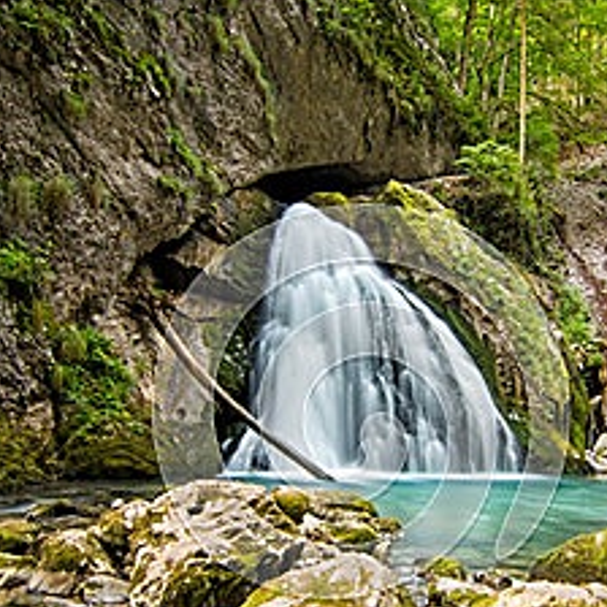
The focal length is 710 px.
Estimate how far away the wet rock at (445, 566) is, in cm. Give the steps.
Edge pixels: (423, 569), (467, 571)
Real size ≈ 28.1 cm
Size in pixels = √((467 - 423)² + (571 - 569)²) = 44 px
Depth = focal length × real size / size in pixels = 710 × 28.1 / 44 = 453.4 cm
